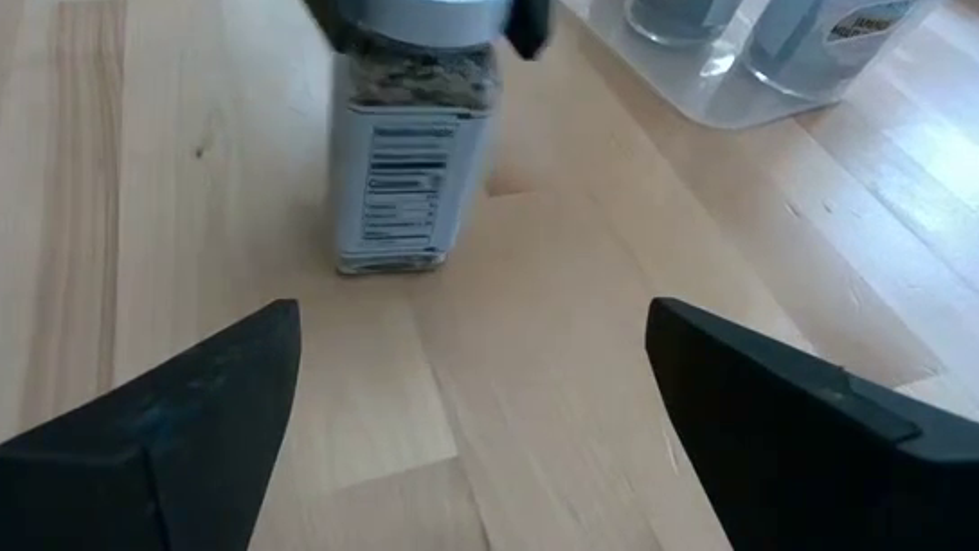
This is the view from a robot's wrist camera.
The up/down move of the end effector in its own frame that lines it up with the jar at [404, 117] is 2.7 cm up.
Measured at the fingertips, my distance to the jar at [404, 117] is 7.7 cm.
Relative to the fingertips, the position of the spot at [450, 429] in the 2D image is lower.
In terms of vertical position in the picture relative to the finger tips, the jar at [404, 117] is further up.
